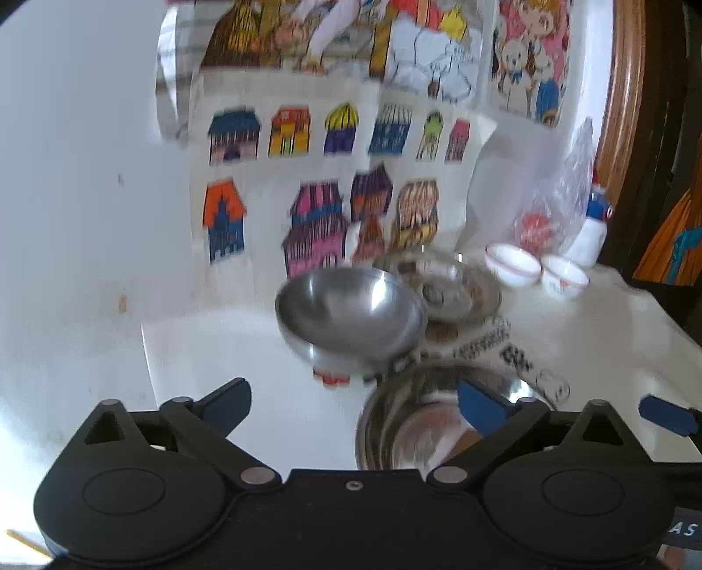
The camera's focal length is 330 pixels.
Could you estimate how far point <407, 247> is from the camera in meters? A rough figure will do.
=> About 0.43 meters.
For this image, is point <363, 189> less than 0.17 meters away from the camera?
=> No.
How far is point <363, 189> located from point <328, 434> in meters? A rough figure will do.
=> About 0.25 meters.
Which of these is closer to the viewer: point <245, 331> or point <328, 434>?
=> Point <328, 434>.
Can you tell how far point <285, 53> is from the camera in meters? A rough figure will do.
=> About 0.22 meters.
From this vantage point, how far off is point <159, 299> in meters? A rough figure will do.
=> About 0.29 meters.
Determine whether point <522, 409> is positioned at a distance of less than 0.12 meters from the camera.
=> Yes.
